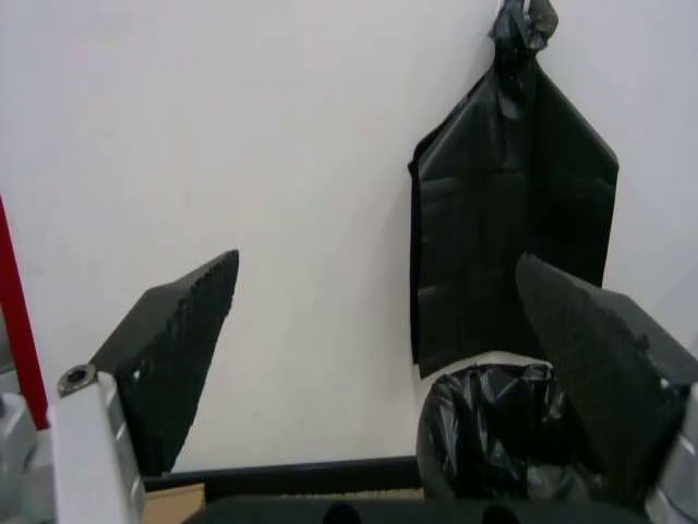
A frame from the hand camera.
**How much is the distance from the bag at column 495, row 443 to pixel column 219, row 199?**
45.9 cm.

**Estimate how far pixel column 83, row 75 lies from pixel column 600, row 88 in the physical scene.**
75.2 cm.

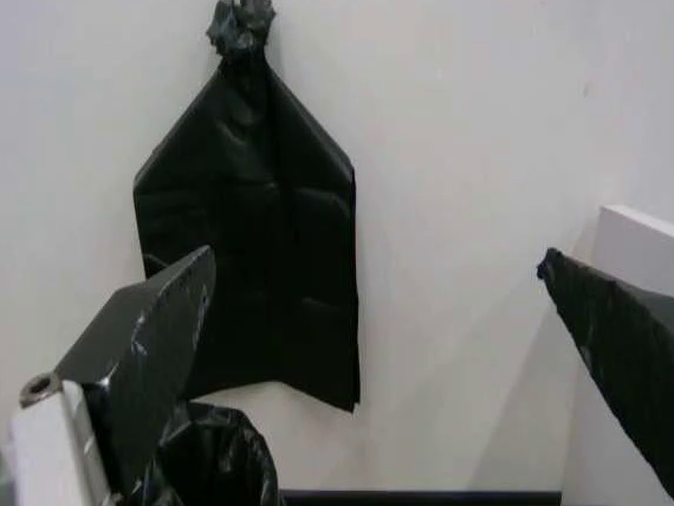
**How much is the distance from pixel column 5, row 337 to the bag at column 203, row 467?**
41.6 cm.

**Estimate how far pixel column 439, row 86 lies from pixel column 245, row 66 in the physical scene.**
25.0 cm.

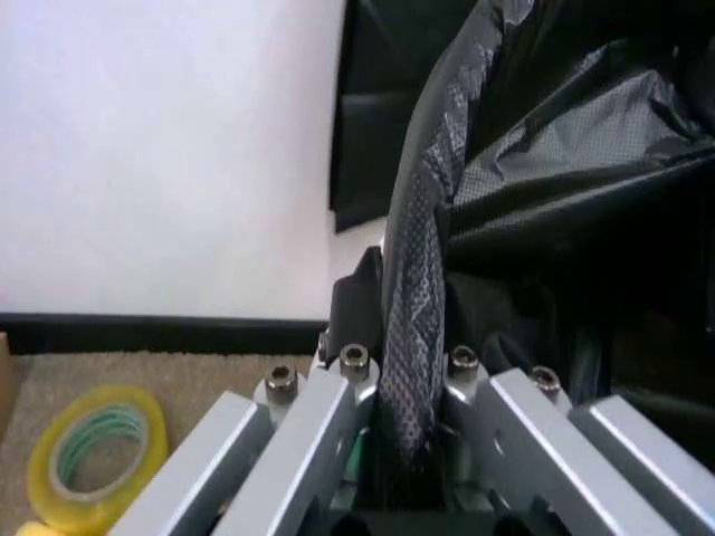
**How much is the distance from the yellow tape roll at column 95, row 453 to pixel column 381, row 28?**
45.4 cm.

**Estimate how far pixel column 568, row 491 lies from pixel column 29, row 271 in the physical scene.**
54.5 cm.

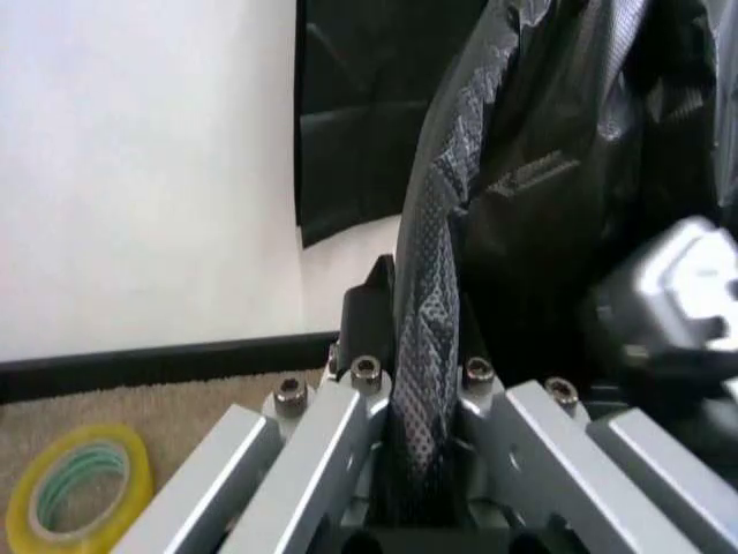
**How much is the distance from pixel column 85, row 124 to the tape roll at column 75, row 491?**
30.2 cm.

**Estimate how far pixel column 65, row 254 lies from pixel column 20, row 399 in the physical scene.**
18.6 cm.

